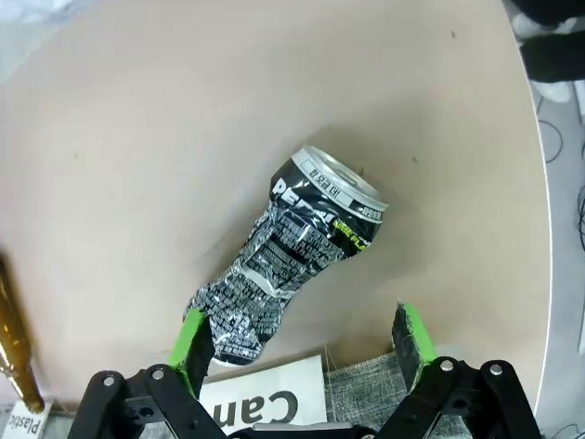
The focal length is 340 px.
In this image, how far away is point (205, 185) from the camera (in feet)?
0.677

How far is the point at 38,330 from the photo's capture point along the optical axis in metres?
0.262

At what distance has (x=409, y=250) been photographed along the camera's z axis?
0.210 meters

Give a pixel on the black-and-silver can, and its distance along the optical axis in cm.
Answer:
[294,256], 17.0 cm

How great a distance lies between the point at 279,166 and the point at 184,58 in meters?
0.090

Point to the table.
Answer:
(136, 135)

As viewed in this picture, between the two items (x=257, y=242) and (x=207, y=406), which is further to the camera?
(x=207, y=406)

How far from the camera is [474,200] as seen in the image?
19.7 centimetres

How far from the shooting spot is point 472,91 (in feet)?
0.581

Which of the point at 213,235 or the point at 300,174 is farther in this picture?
the point at 213,235

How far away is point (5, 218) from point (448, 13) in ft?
1.255

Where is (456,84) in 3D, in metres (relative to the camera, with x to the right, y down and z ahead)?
(0.099, -0.082, 0.177)

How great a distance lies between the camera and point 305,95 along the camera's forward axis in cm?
18.7

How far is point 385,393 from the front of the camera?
0.201 meters

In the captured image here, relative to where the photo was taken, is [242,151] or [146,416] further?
[242,151]

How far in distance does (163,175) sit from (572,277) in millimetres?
1645

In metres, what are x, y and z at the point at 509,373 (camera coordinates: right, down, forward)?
(0.065, 0.046, 0.079)

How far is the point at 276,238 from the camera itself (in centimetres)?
17.0

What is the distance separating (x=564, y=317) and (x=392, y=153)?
1661mm
